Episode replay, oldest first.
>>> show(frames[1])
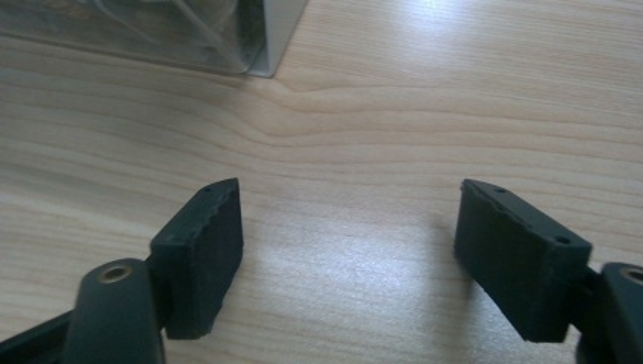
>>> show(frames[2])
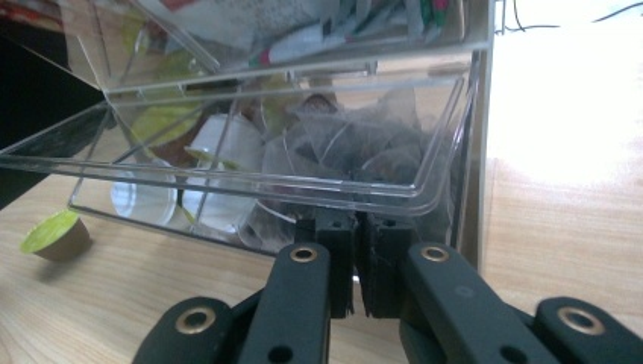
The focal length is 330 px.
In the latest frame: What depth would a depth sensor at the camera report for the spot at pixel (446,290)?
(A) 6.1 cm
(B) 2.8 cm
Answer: A
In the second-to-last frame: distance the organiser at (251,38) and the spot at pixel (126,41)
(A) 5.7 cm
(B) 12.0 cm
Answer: A
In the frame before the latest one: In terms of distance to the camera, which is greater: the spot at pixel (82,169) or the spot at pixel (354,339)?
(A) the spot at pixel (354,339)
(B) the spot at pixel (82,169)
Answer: B
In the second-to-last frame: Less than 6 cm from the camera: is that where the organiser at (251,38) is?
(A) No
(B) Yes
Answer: A
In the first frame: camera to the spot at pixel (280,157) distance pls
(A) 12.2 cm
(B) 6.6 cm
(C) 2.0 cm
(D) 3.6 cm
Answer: A
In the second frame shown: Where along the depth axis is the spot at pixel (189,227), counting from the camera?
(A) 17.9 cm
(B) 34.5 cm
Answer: A
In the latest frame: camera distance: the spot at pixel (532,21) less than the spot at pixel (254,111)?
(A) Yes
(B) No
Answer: B
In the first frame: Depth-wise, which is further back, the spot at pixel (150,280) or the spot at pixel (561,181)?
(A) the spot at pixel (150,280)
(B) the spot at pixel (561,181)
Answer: B
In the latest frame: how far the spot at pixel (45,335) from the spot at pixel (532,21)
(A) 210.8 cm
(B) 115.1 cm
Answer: A
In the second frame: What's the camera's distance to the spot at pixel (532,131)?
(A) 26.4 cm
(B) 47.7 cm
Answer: A
